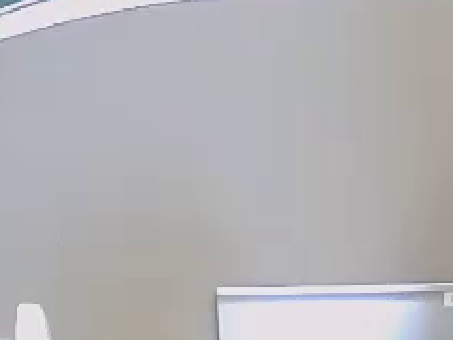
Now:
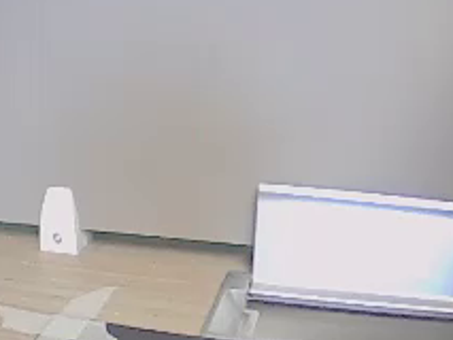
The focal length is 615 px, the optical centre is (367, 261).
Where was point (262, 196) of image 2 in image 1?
[222, 300]
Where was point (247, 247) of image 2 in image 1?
out of view
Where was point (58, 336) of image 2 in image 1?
out of view
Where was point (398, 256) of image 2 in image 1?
out of view
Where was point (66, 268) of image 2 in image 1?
out of view
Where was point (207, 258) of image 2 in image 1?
out of view
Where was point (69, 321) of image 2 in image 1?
out of view
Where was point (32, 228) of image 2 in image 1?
out of view
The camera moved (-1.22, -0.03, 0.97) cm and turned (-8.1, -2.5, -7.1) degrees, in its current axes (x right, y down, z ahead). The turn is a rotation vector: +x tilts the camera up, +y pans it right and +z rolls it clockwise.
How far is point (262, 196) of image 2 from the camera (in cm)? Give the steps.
Same point in image 1: (222, 300)
Lens distortion: too large to triangulate
Depth ≈ 47.8 cm
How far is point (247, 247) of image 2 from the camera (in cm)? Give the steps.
Same point in image 1: out of view, so can't triangulate
Depth ≈ 52.0 cm
